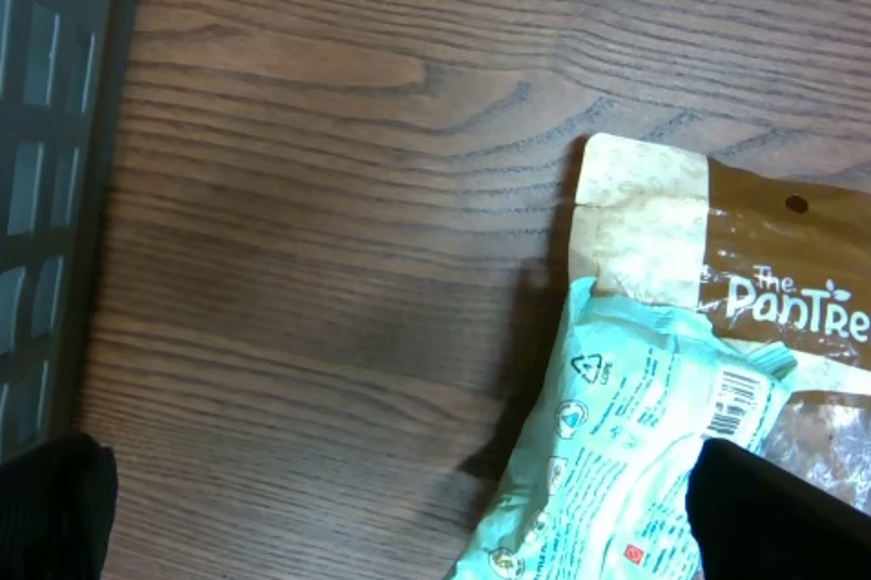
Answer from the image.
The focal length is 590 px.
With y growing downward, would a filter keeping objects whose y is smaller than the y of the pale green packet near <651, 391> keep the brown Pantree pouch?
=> yes
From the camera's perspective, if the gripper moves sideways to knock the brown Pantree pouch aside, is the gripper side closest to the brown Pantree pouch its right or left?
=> right
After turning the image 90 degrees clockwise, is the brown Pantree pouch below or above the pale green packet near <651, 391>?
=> below
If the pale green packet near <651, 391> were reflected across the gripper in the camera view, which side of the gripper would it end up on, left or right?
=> left
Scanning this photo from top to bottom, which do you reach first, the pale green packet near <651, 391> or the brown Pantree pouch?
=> the brown Pantree pouch
